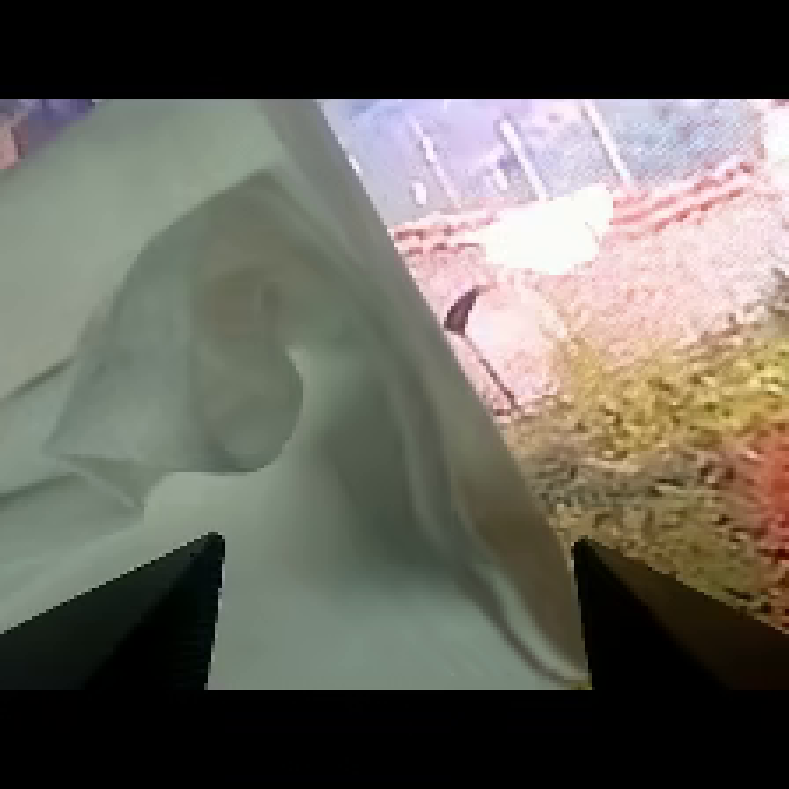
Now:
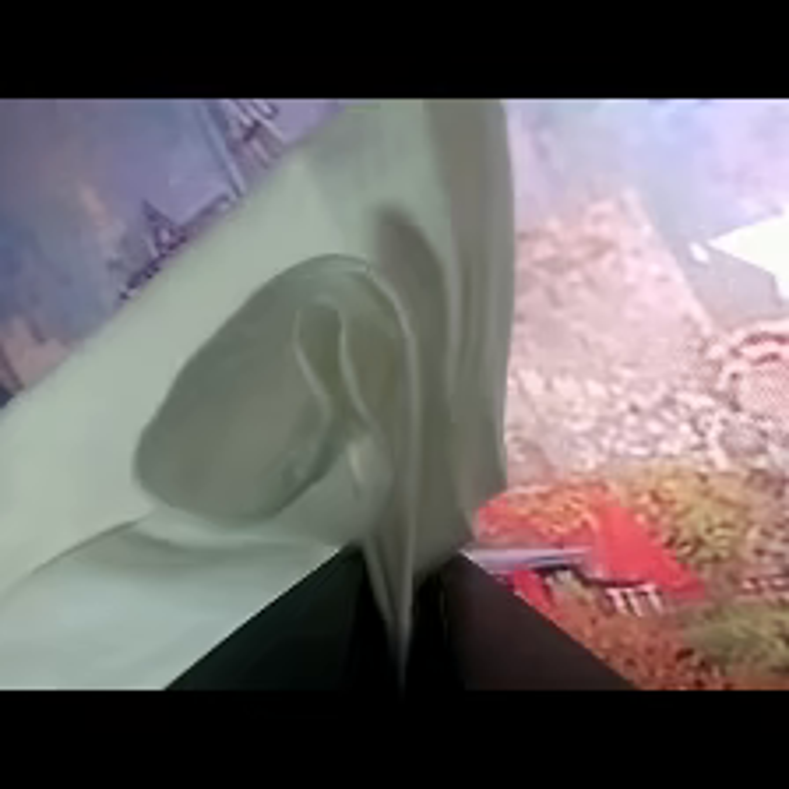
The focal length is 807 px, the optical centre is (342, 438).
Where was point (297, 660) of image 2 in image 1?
on the gripper
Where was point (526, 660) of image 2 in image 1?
on the gripper
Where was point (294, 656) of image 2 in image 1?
on the gripper
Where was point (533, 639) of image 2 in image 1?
on the gripper
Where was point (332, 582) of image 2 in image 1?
on the gripper
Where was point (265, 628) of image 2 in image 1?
on the gripper
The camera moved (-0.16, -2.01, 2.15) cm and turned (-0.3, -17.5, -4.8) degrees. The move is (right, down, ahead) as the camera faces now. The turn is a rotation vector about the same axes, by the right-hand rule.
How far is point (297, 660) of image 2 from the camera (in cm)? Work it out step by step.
Same point in image 1: it moves with the camera, so can't triangulate
Estimated depth ~ 10.5 cm
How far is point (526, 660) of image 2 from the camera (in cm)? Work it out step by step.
Same point in image 1: it moves with the camera, so can't triangulate
Estimated depth ~ 10.6 cm
